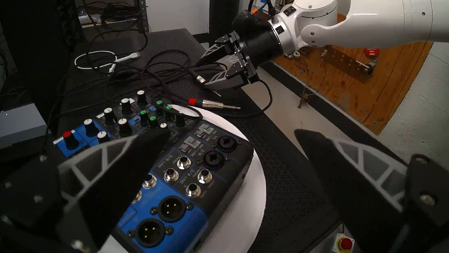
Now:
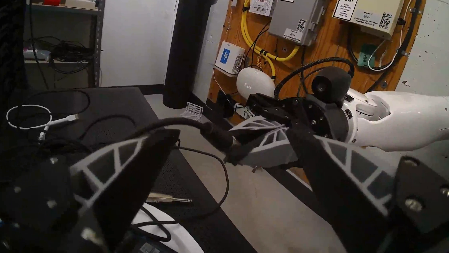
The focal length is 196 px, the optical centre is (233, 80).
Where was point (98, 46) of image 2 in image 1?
[143, 2]
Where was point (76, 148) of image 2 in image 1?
[143, 76]
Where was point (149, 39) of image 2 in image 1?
out of view
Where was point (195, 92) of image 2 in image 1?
hidden
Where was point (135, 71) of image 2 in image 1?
[180, 23]
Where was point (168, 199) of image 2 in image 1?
[220, 106]
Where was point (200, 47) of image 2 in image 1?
out of view
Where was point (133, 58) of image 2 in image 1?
[176, 10]
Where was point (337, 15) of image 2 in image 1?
out of view
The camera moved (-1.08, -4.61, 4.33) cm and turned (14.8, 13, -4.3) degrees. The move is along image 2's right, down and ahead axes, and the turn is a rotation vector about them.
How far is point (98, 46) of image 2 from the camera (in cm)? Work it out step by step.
Same point in image 1: (143, 2)
Lens distortion: too large to triangulate
Estimated depth ≈ 124.3 cm
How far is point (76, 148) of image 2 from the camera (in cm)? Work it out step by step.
Same point in image 1: (143, 76)
Lens distortion: too large to triangulate
Estimated depth ≈ 29.1 cm
